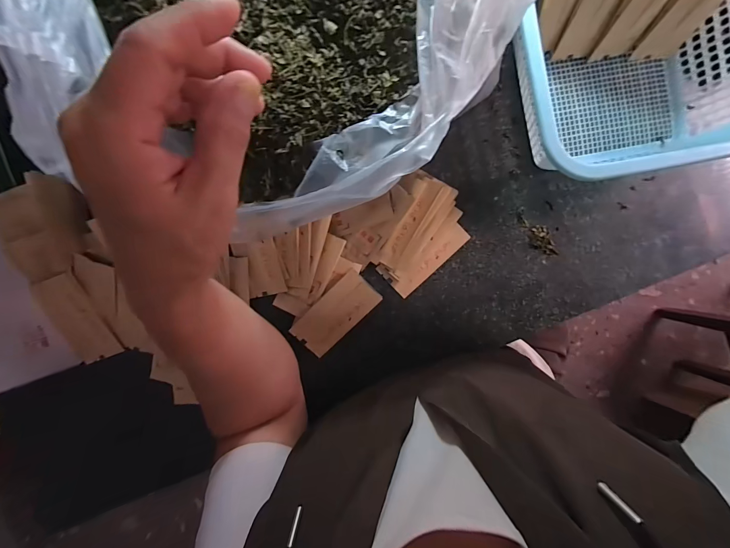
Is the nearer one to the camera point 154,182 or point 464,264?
point 154,182

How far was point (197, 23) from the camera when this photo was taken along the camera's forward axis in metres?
0.132

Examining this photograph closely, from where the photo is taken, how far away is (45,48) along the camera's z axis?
7.20 inches

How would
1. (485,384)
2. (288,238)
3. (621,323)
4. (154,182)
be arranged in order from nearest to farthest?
(154,182) → (485,384) → (288,238) → (621,323)

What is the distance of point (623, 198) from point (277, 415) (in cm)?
47.7

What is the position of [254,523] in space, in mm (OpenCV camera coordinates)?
(-80, 182, 233)

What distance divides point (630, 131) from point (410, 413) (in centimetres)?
43.6

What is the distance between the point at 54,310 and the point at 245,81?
411 mm

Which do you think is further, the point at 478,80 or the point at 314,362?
the point at 314,362

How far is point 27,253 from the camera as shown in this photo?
0.353 metres

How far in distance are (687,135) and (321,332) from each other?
1.661 ft

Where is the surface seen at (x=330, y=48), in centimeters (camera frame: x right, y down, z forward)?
(-2.9, -19.5, 27.7)

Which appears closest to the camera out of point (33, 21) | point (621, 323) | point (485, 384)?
point (33, 21)

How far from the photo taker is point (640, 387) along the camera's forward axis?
1154 millimetres

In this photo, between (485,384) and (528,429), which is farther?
(485,384)

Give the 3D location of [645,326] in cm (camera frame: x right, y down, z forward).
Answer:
(102.7, 19.4, 117.5)

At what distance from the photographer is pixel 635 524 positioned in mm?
158

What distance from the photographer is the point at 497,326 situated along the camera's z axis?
15.82 inches

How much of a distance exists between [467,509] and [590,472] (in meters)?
0.077

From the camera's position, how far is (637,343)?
1172 millimetres

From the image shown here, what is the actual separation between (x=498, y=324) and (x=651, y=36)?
37.2 centimetres

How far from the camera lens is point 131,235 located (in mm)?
148

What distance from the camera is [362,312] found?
38.3 cm
